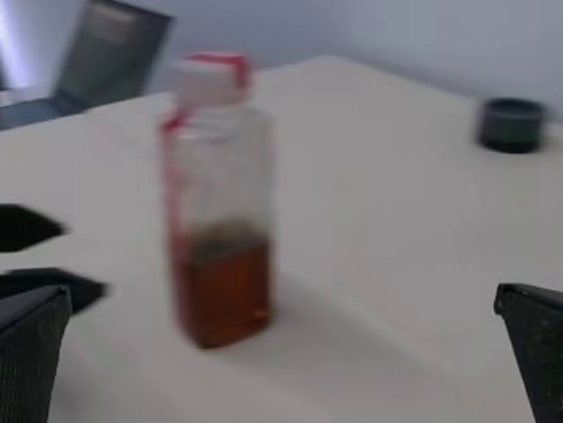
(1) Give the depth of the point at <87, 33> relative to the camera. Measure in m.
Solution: It's 0.988 m away.
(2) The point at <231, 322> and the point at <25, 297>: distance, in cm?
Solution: 27.6 cm or so.
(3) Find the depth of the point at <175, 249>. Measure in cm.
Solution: Looks like 34.3 cm.
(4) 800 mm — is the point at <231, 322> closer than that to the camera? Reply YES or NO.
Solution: YES.
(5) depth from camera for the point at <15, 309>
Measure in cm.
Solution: 8.2 cm from the camera.
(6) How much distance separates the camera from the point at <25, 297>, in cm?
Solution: About 8.9 cm.
